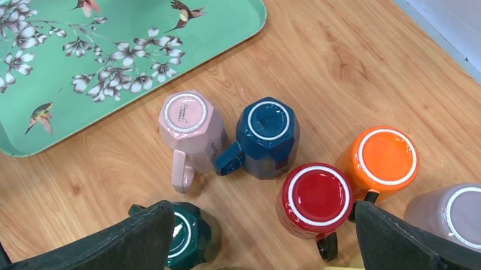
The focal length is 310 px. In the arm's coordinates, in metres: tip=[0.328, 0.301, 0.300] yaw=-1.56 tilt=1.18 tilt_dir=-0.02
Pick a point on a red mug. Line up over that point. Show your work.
Red mug: pixel (314, 198)
Where the gripper would land: (253, 246)
Gap right in the image ≈ 0.070 m
Gap up in the image ≈ 0.047 m
Image right, in the arm's axes = (cos(yaw), sin(yaw)) = (cos(-1.56), sin(-1.56)) = (0.011, -1.000)
Image up, in the arm's axes = (-sin(yaw), cos(yaw)) = (1.000, 0.011)
Move = gap right · image right + gap up · image up = 0.070 · (0.011, -1.000) + 0.047 · (1.000, 0.011) = (0.048, -0.069) m
Target = tip + move = (0.328, 0.301) + (0.048, -0.069) = (0.376, 0.232) m
Distance to move = √(0.048² + (-0.069)²) = 0.084 m
Already lined up (within 0.02 m)? 0.084 ≥ 0.02, so no
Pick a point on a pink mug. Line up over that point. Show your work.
Pink mug: pixel (191, 127)
Where the gripper would land: (253, 246)
Gap right in the image ≈ -0.069 m
Gap up in the image ≈ 0.121 m
Image right, in the arm's axes = (cos(yaw), sin(yaw)) = (cos(-1.56), sin(-1.56)) = (0.011, -1.000)
Image up, in the arm's axes = (-sin(yaw), cos(yaw)) = (1.000, 0.011)
Move = gap right · image right + gap up · image up = -0.069 · (0.011, -1.000) + 0.121 · (1.000, 0.011) = (0.120, 0.070) m
Target = tip + move = (0.328, 0.301) + (0.120, 0.070) = (0.448, 0.371) m
Distance to move = √(0.120² + 0.070²) = 0.139 m
Already lined up (within 0.02 m)? 0.139 ≥ 0.02, so no
